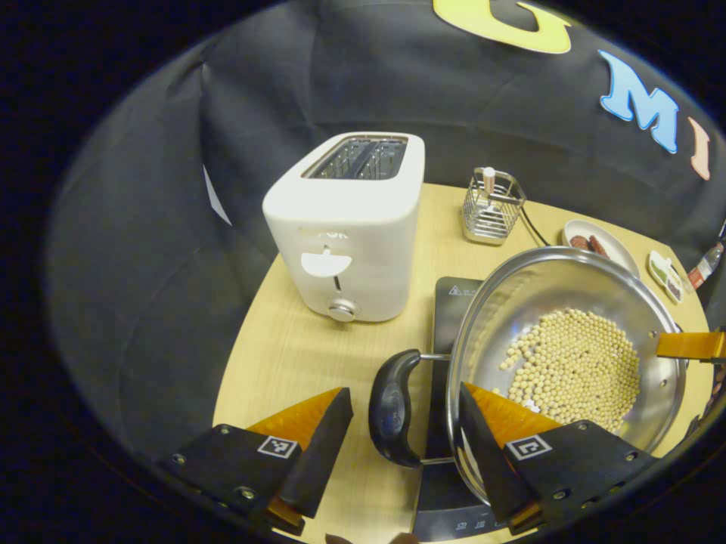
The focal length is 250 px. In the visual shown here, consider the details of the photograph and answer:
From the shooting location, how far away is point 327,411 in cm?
10.8

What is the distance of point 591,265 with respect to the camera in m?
0.161

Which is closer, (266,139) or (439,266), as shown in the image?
(439,266)

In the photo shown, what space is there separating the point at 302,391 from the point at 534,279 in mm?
272

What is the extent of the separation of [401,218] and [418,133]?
1.331 feet

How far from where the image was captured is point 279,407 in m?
0.218

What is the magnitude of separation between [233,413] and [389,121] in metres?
0.628

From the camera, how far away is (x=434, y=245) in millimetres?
370

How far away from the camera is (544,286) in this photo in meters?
0.188

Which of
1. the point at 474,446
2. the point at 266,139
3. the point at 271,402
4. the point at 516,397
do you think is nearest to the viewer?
the point at 474,446

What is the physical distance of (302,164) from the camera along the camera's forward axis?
23.4 cm

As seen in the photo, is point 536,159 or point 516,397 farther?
point 536,159

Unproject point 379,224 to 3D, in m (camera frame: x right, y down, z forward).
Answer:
(0.011, -0.038, 0.170)

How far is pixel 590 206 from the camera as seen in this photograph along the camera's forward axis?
0.425 m

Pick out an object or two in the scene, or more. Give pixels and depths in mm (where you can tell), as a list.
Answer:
- side handle (393, 407)
- pot (565, 355): 167 mm

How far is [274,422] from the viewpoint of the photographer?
3.57 inches

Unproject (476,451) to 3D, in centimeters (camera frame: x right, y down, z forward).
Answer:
(4.5, 9.0, 6.9)

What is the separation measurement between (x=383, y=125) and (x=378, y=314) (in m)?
0.448
